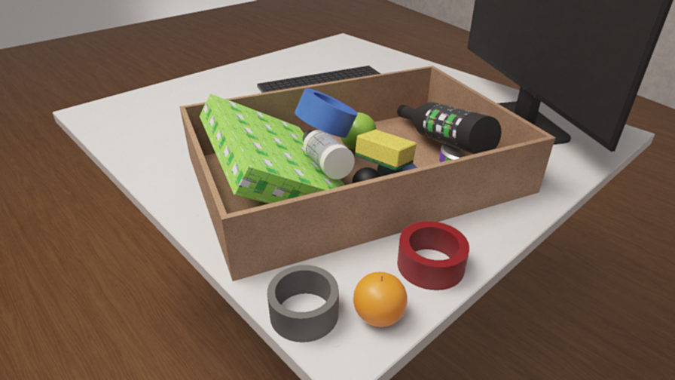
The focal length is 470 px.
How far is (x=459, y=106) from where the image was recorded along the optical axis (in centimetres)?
107.1

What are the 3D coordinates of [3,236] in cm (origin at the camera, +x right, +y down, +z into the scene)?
(-145.4, 20.2, 205.6)

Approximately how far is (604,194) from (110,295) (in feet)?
7.468

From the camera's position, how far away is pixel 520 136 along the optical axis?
3.000 feet

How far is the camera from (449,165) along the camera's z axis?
775mm

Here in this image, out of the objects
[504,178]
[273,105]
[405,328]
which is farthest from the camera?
[273,105]

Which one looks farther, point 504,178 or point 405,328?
point 504,178

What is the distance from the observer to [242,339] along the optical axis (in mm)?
1615

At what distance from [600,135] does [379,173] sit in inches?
16.43

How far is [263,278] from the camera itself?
724mm

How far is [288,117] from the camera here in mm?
1056

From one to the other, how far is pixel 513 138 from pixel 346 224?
1.352 ft

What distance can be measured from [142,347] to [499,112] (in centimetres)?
135.4

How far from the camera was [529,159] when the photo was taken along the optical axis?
0.850m

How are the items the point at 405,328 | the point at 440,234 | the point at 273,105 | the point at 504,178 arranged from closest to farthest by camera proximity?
the point at 405,328 → the point at 440,234 → the point at 504,178 → the point at 273,105

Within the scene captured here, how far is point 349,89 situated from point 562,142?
1.632ft

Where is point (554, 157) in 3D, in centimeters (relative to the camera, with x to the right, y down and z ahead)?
(47.2, -7.1, 102.7)

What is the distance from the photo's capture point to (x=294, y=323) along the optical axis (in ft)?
1.991

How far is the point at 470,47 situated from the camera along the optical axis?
1318 millimetres

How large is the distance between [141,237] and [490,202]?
1647 mm

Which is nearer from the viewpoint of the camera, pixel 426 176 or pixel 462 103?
pixel 426 176

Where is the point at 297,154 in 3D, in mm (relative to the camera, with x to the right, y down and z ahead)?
(-73, -64, 862)
